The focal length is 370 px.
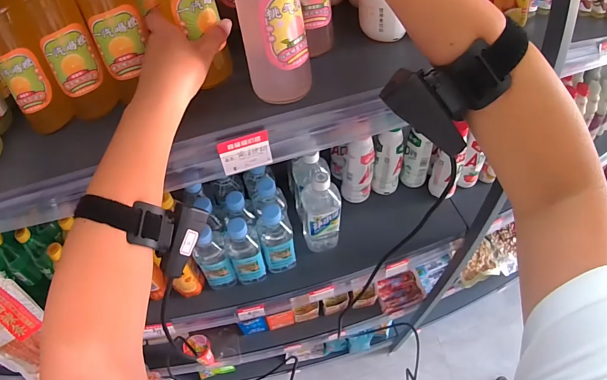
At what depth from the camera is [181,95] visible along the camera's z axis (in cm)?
30.7

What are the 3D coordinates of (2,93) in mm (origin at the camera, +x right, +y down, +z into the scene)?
(-427, -138, 386)

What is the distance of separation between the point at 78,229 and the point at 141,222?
0.052m

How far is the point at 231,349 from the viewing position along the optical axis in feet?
3.057

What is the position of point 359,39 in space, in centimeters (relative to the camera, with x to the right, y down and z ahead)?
(8.4, -19.7, 46.6)

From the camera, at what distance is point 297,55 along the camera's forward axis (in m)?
0.343

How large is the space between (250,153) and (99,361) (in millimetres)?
237

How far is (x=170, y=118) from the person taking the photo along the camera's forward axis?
0.984 feet

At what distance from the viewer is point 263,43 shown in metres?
0.320

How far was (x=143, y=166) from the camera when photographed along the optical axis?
28.2 cm

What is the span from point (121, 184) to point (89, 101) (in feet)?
0.648

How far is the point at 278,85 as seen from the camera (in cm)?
36.9

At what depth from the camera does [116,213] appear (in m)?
0.261

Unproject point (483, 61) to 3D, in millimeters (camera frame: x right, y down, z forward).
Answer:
(117, -74, 201)

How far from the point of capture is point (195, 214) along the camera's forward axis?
0.324 meters

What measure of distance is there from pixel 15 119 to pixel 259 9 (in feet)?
1.291
